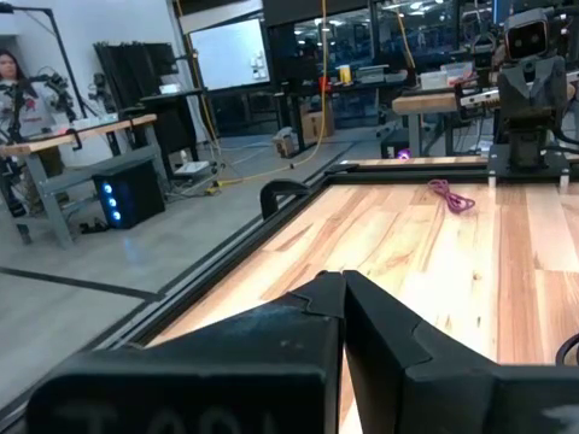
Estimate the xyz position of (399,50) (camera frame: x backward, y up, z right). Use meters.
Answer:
(-4.197, 1.814, 1.199)

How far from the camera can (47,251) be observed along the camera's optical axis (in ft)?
10.27

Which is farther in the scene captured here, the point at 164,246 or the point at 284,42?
the point at 284,42

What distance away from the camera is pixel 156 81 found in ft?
13.88

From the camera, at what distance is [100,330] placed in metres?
1.95

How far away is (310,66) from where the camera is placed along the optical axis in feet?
14.97

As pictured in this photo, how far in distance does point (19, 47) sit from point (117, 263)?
262.6cm

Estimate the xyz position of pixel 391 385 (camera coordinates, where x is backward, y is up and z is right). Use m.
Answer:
(-0.062, -0.027, 0.016)

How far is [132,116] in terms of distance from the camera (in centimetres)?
362.5

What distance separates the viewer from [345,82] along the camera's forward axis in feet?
14.26

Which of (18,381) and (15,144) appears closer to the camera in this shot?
(18,381)

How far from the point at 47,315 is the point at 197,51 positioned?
11.904 feet

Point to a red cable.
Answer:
(452, 197)

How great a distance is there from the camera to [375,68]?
4178 mm

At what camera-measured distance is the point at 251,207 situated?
337.1 cm

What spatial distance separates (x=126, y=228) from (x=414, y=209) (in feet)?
10.44

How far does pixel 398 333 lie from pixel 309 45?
15.987 feet

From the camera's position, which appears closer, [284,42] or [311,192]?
[311,192]
